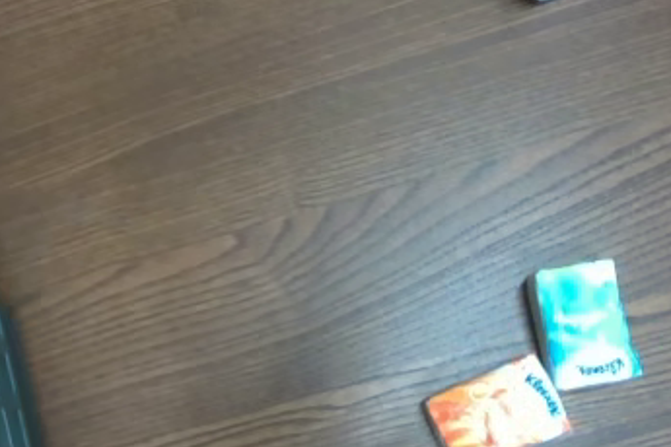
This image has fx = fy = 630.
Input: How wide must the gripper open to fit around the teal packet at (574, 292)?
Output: 5.0 cm
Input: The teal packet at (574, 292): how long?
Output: 7.2 cm
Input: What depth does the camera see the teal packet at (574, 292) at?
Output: 38.4 cm
